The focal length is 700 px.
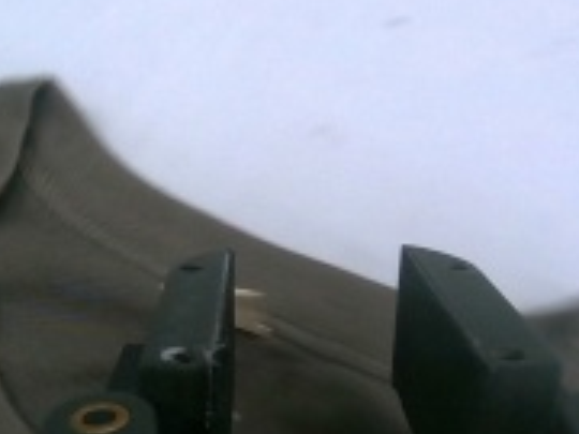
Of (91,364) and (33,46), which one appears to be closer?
(91,364)

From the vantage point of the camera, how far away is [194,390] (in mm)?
71

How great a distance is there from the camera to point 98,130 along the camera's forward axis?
6.34 inches

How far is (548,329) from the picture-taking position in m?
0.123

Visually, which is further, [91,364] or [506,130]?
[506,130]

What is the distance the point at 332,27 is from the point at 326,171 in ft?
0.144

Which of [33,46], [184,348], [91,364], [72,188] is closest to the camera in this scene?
[184,348]

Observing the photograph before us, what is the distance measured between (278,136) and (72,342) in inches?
2.46

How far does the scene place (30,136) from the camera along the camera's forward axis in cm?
16.0

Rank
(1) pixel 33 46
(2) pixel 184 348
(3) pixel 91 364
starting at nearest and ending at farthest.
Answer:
(2) pixel 184 348 → (3) pixel 91 364 → (1) pixel 33 46

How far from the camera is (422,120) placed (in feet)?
0.511

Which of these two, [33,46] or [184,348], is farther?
[33,46]

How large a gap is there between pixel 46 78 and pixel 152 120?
3.2cm

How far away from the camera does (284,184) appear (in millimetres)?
149

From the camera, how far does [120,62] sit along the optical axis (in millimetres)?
173

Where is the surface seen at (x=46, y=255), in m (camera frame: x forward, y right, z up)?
(0.138, -0.049, -0.008)

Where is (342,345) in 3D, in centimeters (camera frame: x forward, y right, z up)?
(12.5, 0.9, -2.3)

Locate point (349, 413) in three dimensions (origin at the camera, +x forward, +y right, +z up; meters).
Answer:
(0.115, 0.010, -0.033)

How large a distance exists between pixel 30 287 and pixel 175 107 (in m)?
0.054

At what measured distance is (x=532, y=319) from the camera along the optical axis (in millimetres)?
125

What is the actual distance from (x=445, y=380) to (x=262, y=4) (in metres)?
0.125

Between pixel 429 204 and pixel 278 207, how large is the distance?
3.1cm

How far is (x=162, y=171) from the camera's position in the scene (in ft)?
0.501
